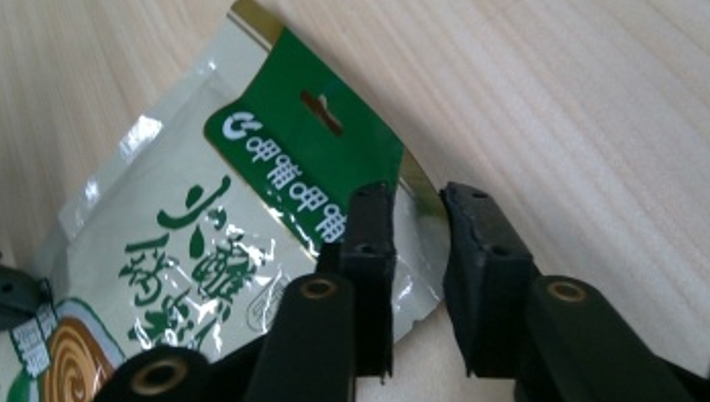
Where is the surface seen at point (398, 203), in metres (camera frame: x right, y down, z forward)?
(0.011, 0.000, 0.105)

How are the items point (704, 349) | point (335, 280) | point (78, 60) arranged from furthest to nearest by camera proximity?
point (78, 60) > point (704, 349) > point (335, 280)

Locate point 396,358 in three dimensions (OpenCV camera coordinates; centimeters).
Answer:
(1.2, 4.5, 12.7)

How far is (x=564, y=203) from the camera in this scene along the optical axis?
12.0 centimetres

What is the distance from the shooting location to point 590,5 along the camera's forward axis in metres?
0.128

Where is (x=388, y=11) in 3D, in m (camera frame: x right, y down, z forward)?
(0.012, -0.066, 0.152)

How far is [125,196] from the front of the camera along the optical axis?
6.47 inches

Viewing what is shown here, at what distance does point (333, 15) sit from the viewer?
0.160 m

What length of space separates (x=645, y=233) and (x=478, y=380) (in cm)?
5.8

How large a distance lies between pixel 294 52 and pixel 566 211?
0.332ft

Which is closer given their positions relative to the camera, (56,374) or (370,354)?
(370,354)

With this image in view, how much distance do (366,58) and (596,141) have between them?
0.078 m

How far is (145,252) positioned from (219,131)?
0.153ft

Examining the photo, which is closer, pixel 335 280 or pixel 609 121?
pixel 335 280

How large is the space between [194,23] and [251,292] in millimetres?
117

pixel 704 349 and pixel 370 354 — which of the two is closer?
pixel 370 354

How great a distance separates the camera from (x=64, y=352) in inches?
6.11

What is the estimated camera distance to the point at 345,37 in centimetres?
15.6

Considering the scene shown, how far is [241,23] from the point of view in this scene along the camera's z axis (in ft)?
0.546

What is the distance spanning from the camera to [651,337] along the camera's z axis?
0.107m

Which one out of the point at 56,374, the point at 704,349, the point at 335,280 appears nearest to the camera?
the point at 335,280

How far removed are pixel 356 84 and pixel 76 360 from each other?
131 mm

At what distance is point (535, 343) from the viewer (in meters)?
0.068
